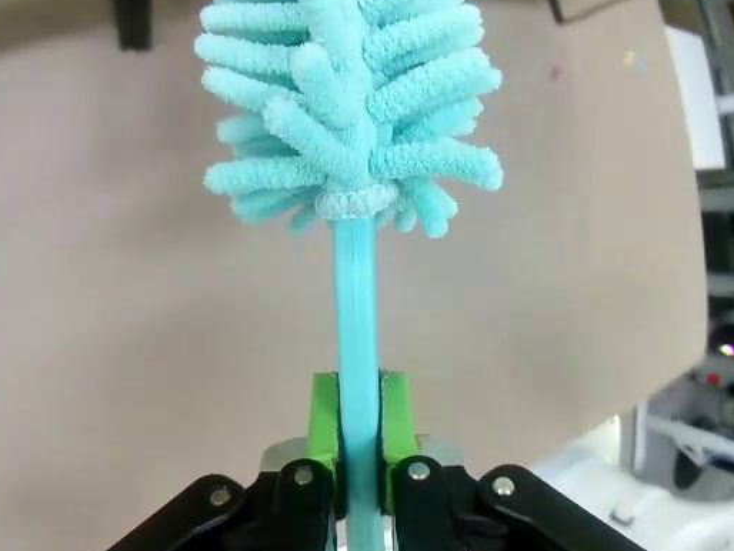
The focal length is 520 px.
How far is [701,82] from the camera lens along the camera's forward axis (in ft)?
3.999

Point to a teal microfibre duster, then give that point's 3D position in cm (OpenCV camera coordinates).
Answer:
(342, 77), at (-0.5, -3.9, 9.6)

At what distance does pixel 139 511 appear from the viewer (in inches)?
13.58

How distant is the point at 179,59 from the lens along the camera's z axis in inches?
13.06

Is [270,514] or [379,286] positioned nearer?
[270,514]

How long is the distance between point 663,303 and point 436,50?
568 millimetres

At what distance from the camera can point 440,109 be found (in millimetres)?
109

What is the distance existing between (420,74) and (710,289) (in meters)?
1.752

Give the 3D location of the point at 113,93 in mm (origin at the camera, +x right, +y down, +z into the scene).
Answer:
(-176, -127, 316)

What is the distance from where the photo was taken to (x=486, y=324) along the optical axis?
44.9 cm

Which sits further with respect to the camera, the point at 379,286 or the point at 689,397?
the point at 689,397

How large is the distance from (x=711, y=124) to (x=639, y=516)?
1.240 metres

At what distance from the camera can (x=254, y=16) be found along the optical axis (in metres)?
0.096

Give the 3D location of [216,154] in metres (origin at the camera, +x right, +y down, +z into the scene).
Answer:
(-0.106, -0.085, 0.350)

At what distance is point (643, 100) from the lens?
516 mm

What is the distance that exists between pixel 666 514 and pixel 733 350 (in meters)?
1.832

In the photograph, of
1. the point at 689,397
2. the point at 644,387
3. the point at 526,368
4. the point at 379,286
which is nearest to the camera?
the point at 379,286

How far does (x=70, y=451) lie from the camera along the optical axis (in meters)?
0.322
